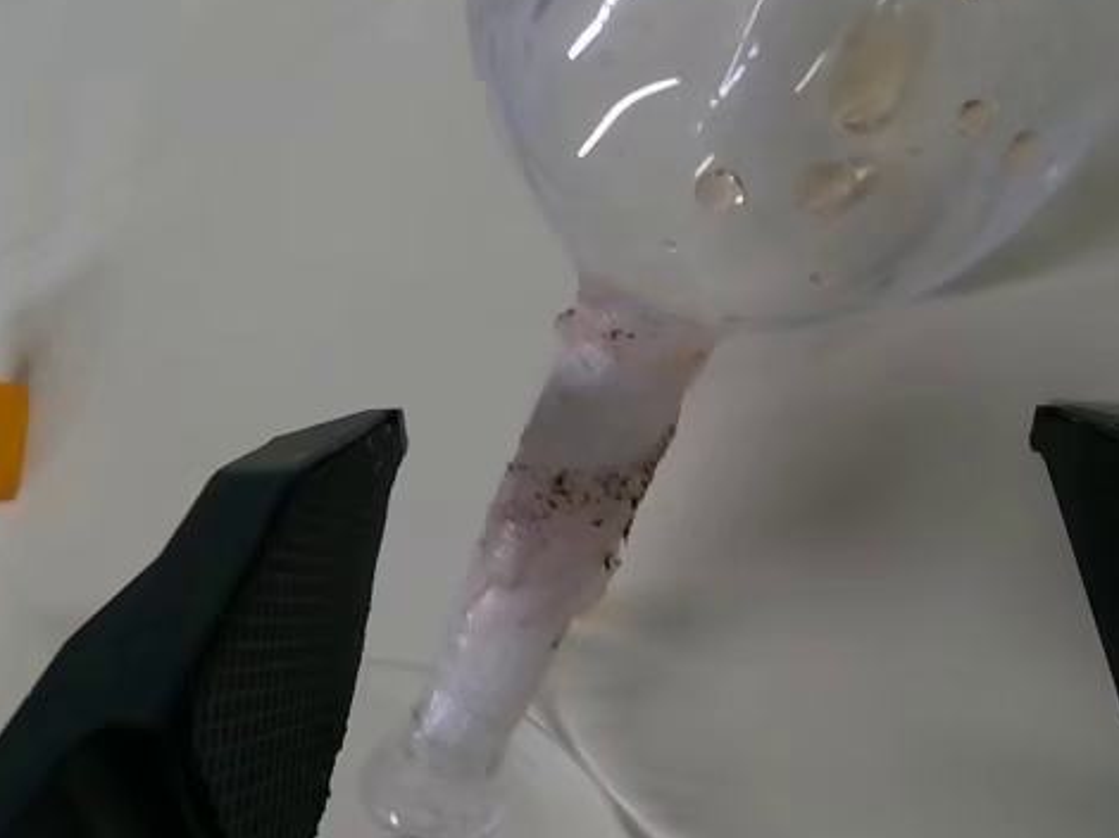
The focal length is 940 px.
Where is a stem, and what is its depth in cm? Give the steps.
Pixel: (603, 420)
Endpoints: (480, 552), (593, 601)
Apparent span = sqrt((593 - 480)^2 + (601 - 552)^2) = 123 px
Real span: about 1.6 cm
Depth = focal length * real span / apparent span = 940 * 1.6 / 123 = 12.2 cm
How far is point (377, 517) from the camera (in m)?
0.099
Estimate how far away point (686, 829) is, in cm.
14.8
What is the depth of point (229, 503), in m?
0.071
